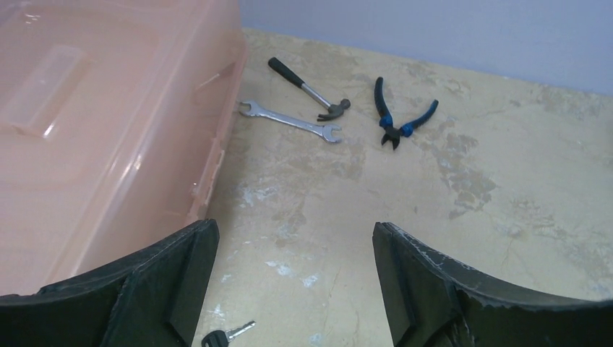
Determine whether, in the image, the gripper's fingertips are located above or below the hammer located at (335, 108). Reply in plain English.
The gripper's fingertips appear below the hammer located at (335, 108) in the image.
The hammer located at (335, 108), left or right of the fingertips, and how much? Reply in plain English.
Something like 4.9 centimetres right.
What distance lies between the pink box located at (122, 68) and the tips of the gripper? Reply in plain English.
roughly 21.3 centimetres
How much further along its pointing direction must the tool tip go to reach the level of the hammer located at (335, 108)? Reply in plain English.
Still 35.2 centimetres.
